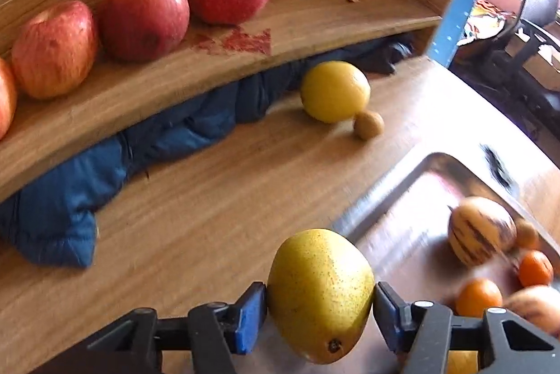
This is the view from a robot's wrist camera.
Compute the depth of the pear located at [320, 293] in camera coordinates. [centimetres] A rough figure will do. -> Approximately 12 centimetres
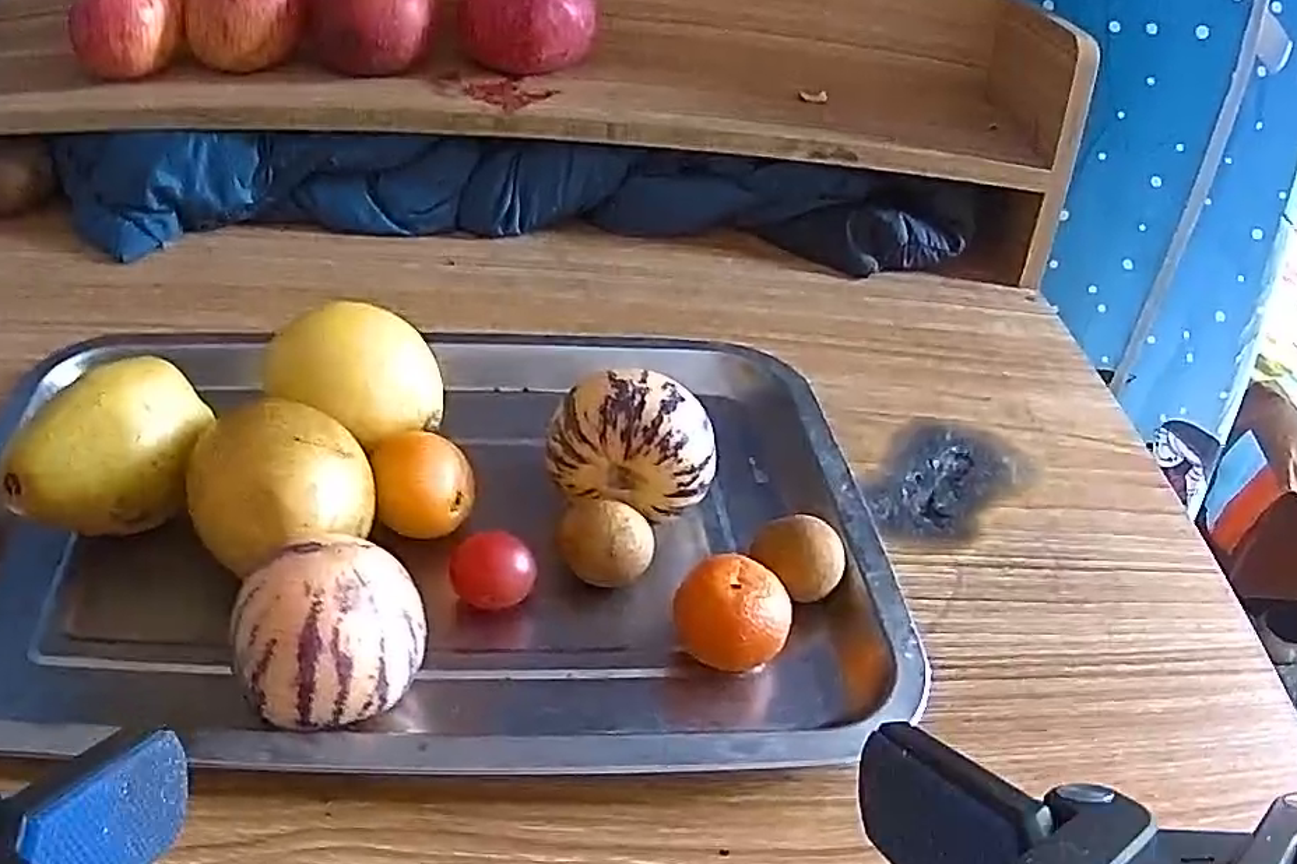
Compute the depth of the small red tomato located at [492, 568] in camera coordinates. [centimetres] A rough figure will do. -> Approximately 30 centimetres
